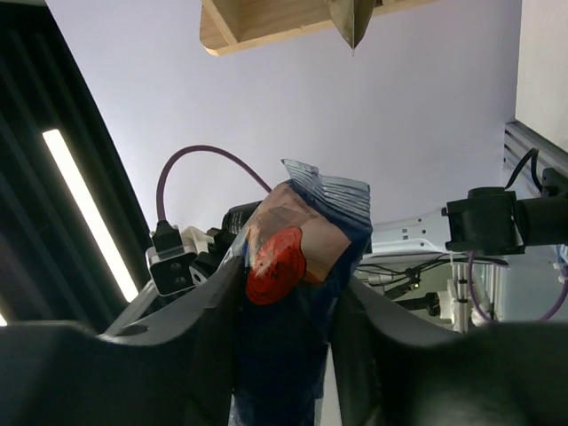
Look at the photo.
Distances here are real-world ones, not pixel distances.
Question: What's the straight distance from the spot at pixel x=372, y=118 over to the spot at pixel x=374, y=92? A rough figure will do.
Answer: 5 centimetres

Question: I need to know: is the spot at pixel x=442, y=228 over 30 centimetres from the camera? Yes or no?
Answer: Yes

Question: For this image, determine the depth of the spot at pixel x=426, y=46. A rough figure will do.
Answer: 64 centimetres

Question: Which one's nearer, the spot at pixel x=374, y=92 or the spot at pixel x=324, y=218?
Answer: The spot at pixel x=324, y=218

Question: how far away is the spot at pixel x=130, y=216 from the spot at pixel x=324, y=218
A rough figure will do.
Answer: 270 centimetres

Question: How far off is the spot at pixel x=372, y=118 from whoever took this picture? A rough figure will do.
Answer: 73 centimetres

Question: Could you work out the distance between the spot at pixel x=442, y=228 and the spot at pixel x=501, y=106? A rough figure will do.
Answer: 36 centimetres

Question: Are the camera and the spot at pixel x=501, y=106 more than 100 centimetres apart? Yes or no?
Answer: No

